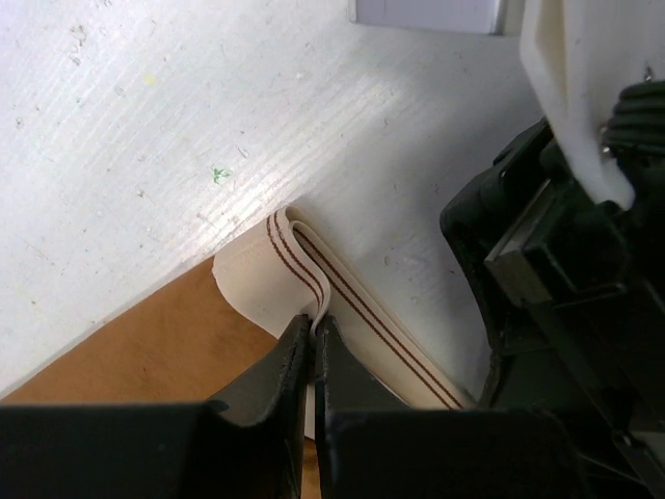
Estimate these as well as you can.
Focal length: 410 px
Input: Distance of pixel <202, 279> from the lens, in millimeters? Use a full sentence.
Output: Along the camera's viewing axis, pixel <202, 279> is 156 mm out.
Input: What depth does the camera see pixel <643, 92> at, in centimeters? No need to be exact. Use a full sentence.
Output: In this image, the depth of pixel <643, 92> is roughly 6 cm.
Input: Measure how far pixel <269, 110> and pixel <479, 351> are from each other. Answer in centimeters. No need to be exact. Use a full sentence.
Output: The vector from pixel <269, 110> to pixel <479, 351> has a length of 12 cm.
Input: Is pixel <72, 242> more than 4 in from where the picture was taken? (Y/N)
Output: Y
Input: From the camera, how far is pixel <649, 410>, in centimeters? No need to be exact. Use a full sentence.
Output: Relative to the camera, pixel <649, 410> sits at a depth of 7 cm.
